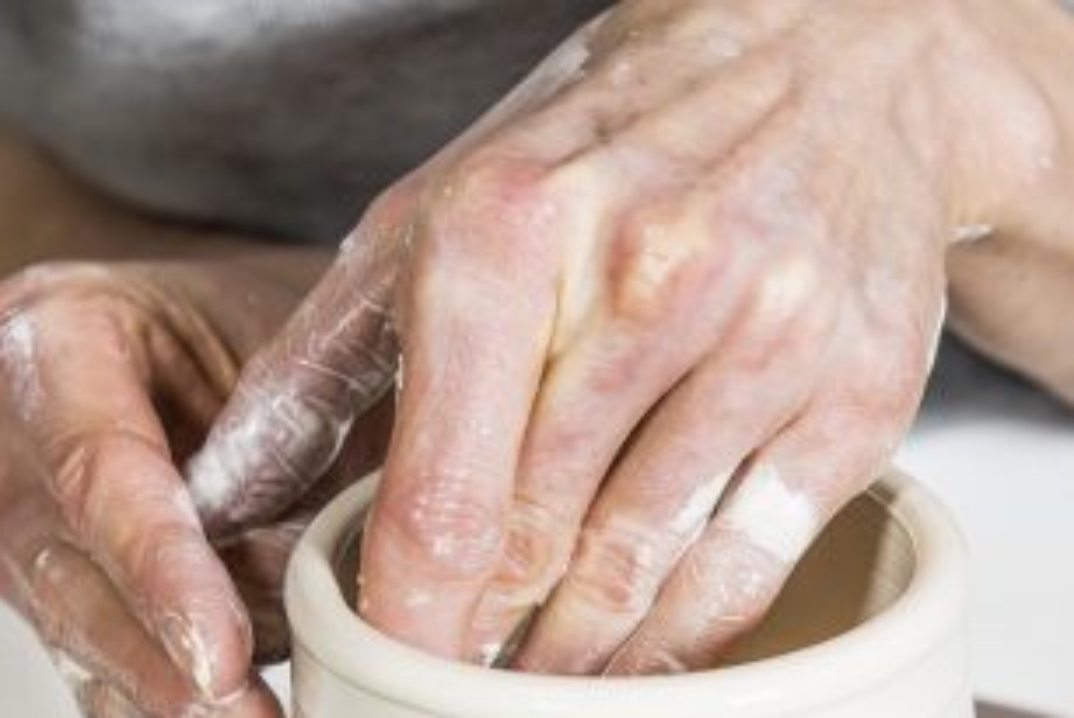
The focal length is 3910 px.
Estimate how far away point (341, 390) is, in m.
0.748
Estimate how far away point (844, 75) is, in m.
0.760
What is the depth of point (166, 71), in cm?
98.2
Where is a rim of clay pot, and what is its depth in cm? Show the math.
Location: (638, 695)
Edge pixels: (295, 646), (960, 625)
Size in pixels = √((960 − 295)² + (646 − 625)²) = 665 px
Real size ≈ 11.3 cm
Depth = focal length × real size ÷ size in pixels = 3910 × 11.3 ÷ 665 = 66.4 cm
